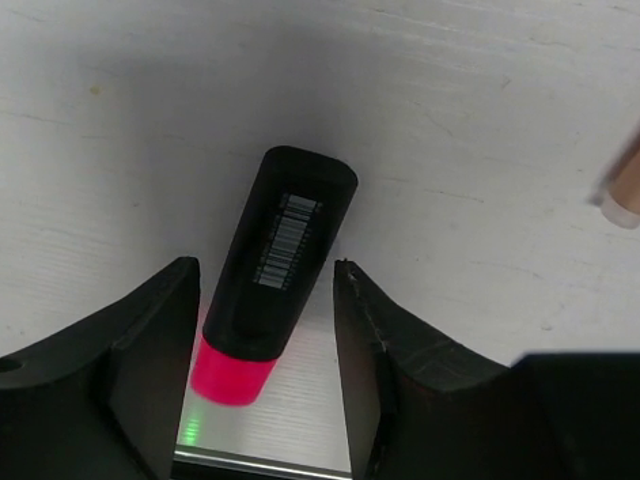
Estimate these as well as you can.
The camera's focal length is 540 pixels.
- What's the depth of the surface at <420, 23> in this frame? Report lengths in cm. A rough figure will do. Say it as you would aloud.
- eleven centimetres
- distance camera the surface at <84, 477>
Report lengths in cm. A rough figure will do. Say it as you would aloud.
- seven centimetres
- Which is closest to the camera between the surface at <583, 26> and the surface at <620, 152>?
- the surface at <583, 26>
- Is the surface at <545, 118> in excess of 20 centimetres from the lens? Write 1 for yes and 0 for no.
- 0
